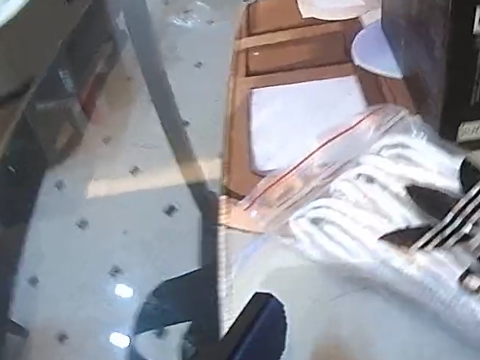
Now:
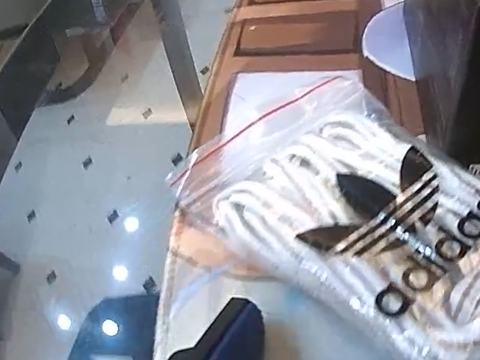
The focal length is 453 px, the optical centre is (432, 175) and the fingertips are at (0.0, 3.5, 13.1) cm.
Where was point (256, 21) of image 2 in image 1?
[258, 47]
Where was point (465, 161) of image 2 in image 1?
[454, 122]
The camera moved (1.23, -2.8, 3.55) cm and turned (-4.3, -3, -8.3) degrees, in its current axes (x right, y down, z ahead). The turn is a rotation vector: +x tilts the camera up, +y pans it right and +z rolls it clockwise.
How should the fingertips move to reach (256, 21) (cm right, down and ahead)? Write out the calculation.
Same point in image 1: (258, 47)
Lens distortion: large, but it mostly cancels out here
Without the rotation = (258, 47) rotated by (4.3, 3, 8.3) degrees = (303, -10)
Shift in x = 303 - 256 = 47 px
Pixels from centre = 303 - 432 = -129 px
Depth = (focal length × move right - pixels from centre × move ahead) / shift = (453 × 1.23 - (-129) × 3.55) / 47 = (557.19 - (-457.95)) / 47 = 1015.14 / 47 = 21.6 cm
Right of the camera ≈ -9.3 cm
Down from the camera ≈ -8.2 cm
From the fingertips = (right, down, depth) - fingertips = (-9.3, -8.2, 21.6) - (0.0, 3.5, 13.1) = (-9.3, -11.7, 8.5) cm
Would closing now pinch that exact spot? no
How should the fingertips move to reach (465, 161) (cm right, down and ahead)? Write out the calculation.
Same point in image 1: (454, 122)
Lens distortion: small
Without the rotation = (454, 122) rotated by (4.3, 3, 8.3) degrees = (488, 93)
Shift in y = 93 - 161 = -68 px
Pixels from centre = 93 - 175 = -82 px
Depth = (focal length × move down - pixels from centre × move ahead) / shift = (453 × (-2.8) - (-82) × 3.55) / (-68) = (-1268.4 - (-291.1)) / (-68) = -977.3 / (-68) = 14.4 cm
Right of the camera = (x - centre x) × depth / focal length = (465 - 432) × 14.4 / 453 = 1.0 cm
Down from the camera = (y - centre y) × depth / focal length = (161 - 175) × 14.4 / 453 = -0.4 cm
From the fingertips = (right, down, depth) - fingertips = (1.0, -0.4, 14.4) - (0.0, 3.5, 13.1) = (1.0, -3.9, 1.3) cm
Would closing now pinch that exact spot? no
